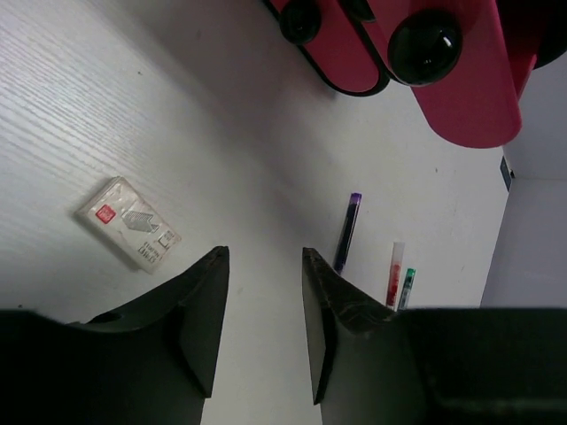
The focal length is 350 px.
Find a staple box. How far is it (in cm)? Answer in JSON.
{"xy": [128, 224], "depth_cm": 20.0}
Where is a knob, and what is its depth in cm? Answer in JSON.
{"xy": [425, 45], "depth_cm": 14.2}
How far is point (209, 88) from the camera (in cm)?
24.4
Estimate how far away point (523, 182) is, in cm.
84.9
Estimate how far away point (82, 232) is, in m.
0.198
